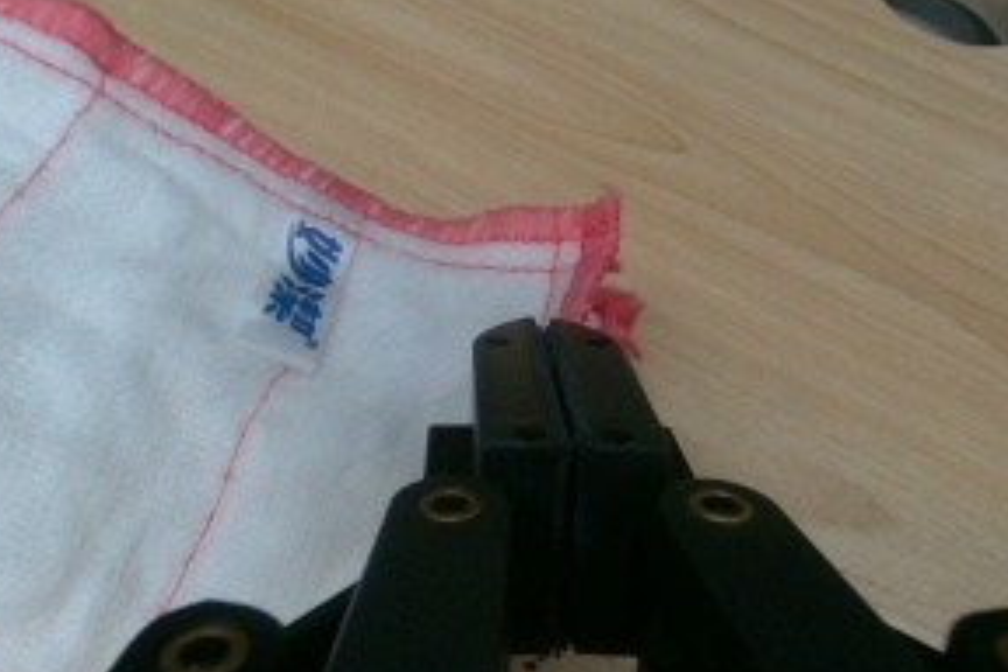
Query: please estimate depth for the cloth
No need to be exact.
Result: roughly 13 centimeters
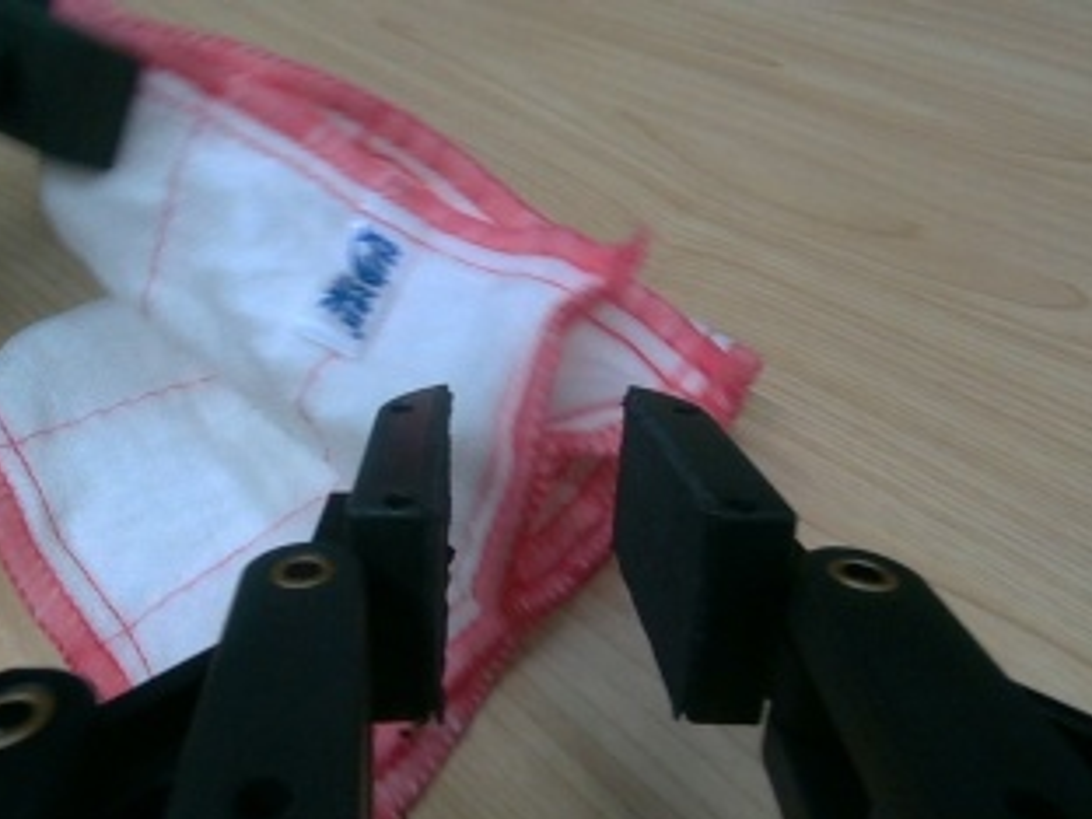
Query: please estimate depth for the small blue-printed label
No need to be exact.
Result: roughly 15 centimeters
